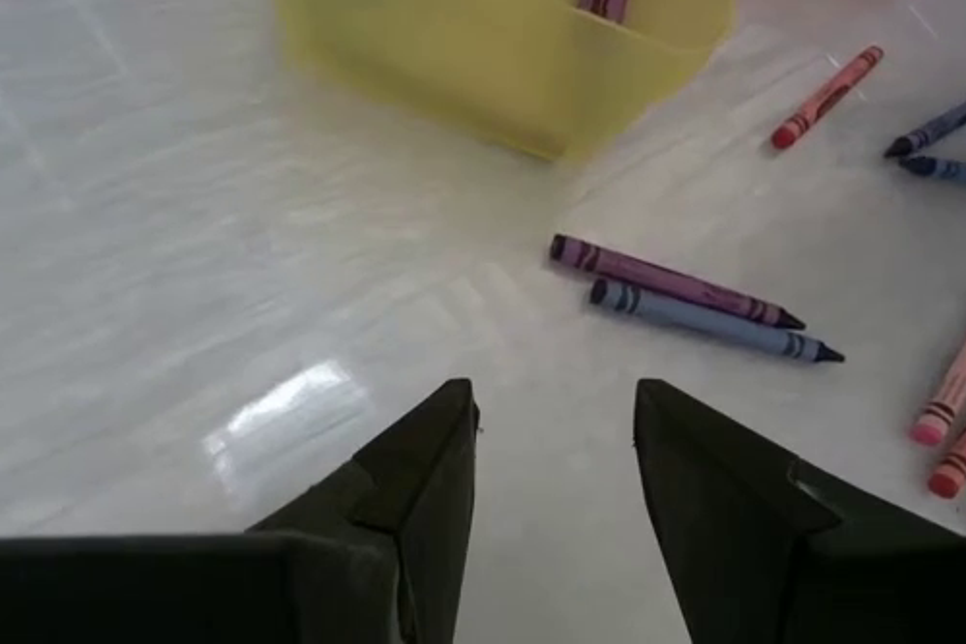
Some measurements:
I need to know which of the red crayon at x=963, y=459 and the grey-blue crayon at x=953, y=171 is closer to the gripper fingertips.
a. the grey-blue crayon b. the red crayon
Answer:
b. the red crayon
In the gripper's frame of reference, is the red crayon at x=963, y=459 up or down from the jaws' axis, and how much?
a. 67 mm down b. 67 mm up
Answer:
a. 67 mm down
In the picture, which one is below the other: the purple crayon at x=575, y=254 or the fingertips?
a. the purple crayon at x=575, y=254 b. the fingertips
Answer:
b. the fingertips
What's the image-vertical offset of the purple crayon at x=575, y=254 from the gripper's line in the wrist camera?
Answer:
2 mm up.
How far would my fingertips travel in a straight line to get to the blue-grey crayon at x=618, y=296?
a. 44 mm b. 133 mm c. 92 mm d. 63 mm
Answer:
c. 92 mm
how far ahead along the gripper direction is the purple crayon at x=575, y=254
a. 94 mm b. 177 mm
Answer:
a. 94 mm
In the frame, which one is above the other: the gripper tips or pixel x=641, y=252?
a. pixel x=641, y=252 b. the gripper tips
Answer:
a. pixel x=641, y=252
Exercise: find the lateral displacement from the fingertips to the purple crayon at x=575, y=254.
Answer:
14 mm right.
